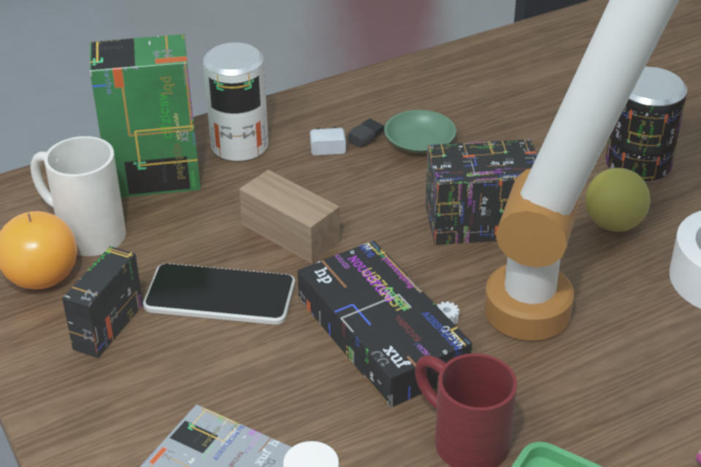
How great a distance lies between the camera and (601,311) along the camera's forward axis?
120.9cm

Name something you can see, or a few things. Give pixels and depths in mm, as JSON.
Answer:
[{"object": "mug", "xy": [464, 424], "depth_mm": 1018}, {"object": "bowl", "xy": [419, 130], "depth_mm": 1446}]

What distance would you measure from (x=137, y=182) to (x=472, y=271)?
0.38m

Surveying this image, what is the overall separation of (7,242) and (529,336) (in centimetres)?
51.1

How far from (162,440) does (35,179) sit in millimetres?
358

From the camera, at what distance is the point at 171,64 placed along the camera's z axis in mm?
1259

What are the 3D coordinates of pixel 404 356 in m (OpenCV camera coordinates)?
(0.049, 0.110, 1.107)

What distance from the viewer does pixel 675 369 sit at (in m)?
1.15

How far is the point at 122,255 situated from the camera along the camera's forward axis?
1173 millimetres

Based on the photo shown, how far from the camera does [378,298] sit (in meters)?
1.17

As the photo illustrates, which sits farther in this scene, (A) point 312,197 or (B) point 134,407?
(A) point 312,197

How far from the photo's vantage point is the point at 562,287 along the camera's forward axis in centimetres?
118.4

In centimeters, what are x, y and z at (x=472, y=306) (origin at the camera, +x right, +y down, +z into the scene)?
(12.0, 7.2, 121.6)

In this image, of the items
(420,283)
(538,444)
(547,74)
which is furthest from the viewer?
(547,74)

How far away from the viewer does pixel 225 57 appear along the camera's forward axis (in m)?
1.35

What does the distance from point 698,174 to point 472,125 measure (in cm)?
26.4

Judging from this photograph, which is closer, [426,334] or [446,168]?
[426,334]

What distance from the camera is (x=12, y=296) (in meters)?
1.23
